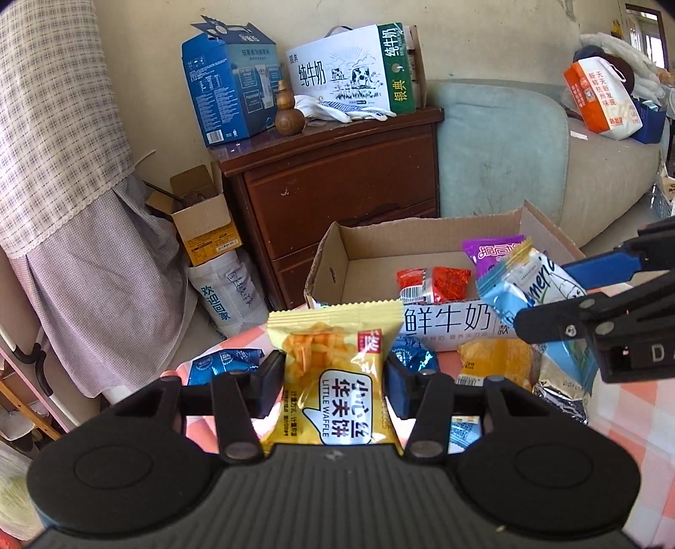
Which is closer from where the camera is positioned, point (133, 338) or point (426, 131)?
point (133, 338)

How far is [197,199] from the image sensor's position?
0.772 m

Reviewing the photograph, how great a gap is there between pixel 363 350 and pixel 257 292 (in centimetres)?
69.2

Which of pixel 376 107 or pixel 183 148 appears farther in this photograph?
pixel 183 148

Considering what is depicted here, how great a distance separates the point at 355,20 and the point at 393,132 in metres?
0.553

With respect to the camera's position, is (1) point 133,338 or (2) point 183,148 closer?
(1) point 133,338

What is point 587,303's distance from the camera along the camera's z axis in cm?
9.2

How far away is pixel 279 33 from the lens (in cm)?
69.0

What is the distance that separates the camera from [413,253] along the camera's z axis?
1.484 feet

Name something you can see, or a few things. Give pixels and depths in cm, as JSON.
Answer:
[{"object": "yellow Little Waffle packet", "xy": [337, 372], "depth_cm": 12.9}, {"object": "cake packet", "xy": [527, 278], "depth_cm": 14.3}, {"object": "sofa", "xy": [548, 160], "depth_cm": 42.1}, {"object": "open cardboard box", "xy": [379, 236], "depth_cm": 44.8}, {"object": "brown cabinet", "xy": [337, 186], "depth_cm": 59.2}]

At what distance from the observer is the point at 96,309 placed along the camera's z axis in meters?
0.476

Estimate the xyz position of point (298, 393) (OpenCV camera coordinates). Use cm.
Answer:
(-1.5, 4.7, 13.0)

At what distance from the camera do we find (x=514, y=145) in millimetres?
469

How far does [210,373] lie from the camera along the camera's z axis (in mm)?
269

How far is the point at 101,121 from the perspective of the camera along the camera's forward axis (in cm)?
41.1

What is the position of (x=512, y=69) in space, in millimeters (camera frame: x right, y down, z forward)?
(823, -984, 1020)

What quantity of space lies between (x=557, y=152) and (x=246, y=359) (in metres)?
0.568

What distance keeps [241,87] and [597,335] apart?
0.703 m
